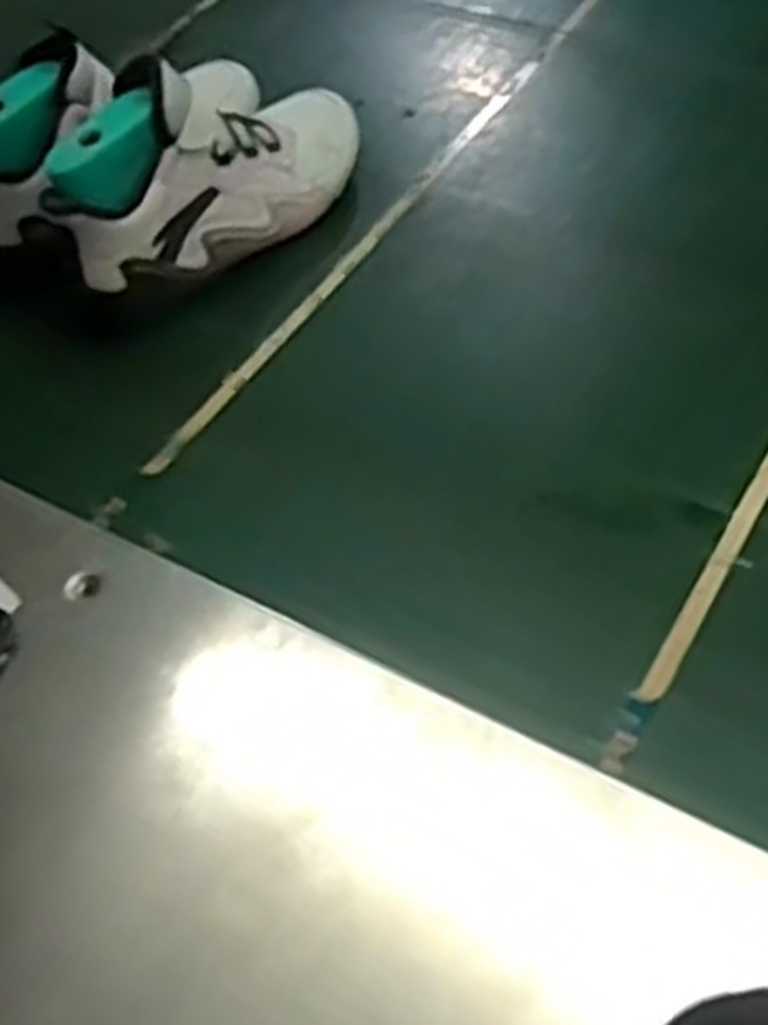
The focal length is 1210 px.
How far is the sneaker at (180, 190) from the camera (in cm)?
81.0
